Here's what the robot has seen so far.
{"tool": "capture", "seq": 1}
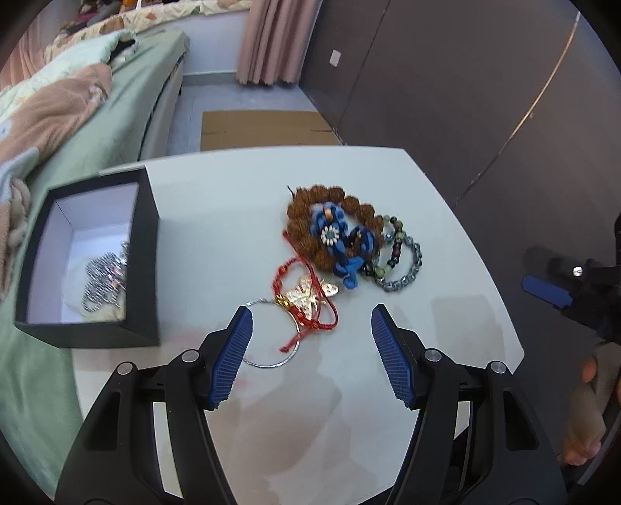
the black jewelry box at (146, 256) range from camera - 14 cm
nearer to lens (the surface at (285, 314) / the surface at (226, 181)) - the surface at (285, 314)
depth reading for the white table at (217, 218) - 20 cm
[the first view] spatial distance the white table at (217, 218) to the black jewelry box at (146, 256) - 8 cm
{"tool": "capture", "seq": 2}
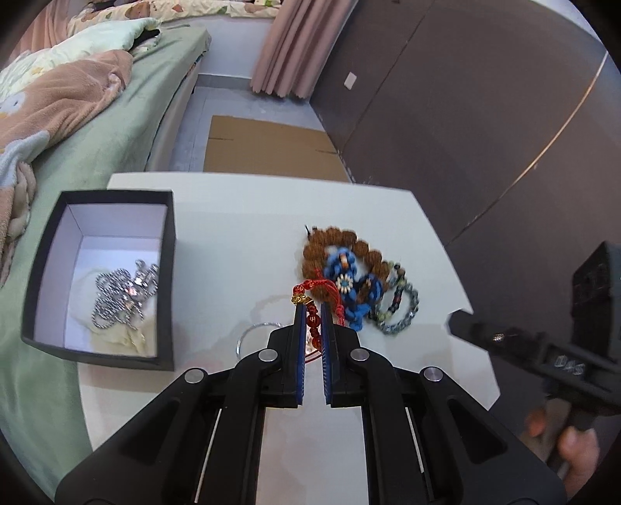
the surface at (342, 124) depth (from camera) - 119 cm
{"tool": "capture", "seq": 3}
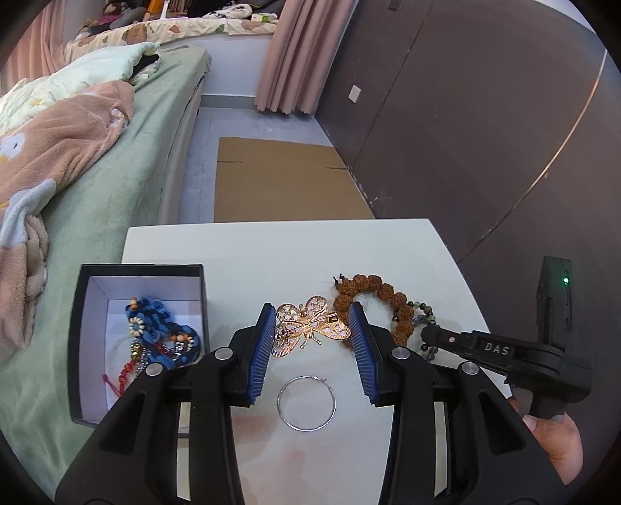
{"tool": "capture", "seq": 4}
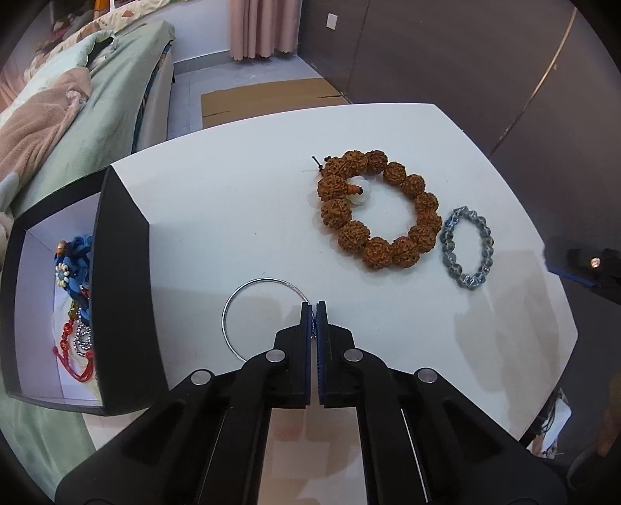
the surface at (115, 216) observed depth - 9 cm
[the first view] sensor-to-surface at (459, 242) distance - 27 cm
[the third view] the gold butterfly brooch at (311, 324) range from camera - 22 cm
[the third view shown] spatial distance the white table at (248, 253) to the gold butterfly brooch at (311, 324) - 10 cm
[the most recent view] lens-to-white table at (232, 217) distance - 15 cm
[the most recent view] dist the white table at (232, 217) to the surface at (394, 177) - 12 cm
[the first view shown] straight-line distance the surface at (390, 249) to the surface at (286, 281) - 11 cm
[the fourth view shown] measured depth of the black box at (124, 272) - 9 cm
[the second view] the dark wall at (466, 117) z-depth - 56 cm
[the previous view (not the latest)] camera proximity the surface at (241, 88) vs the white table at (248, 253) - the white table at (248, 253)
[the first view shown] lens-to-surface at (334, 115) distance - 115 cm
